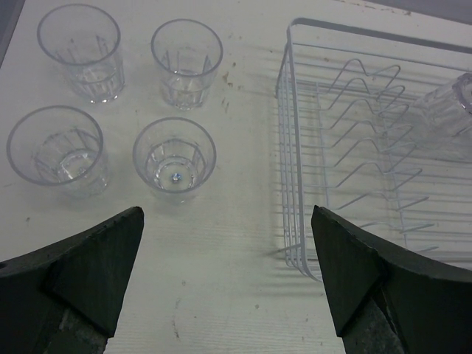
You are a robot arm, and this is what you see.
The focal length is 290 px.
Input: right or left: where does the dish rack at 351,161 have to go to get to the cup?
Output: left
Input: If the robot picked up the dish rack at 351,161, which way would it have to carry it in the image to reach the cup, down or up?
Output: up
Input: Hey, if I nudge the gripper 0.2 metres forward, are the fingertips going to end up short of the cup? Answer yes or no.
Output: yes
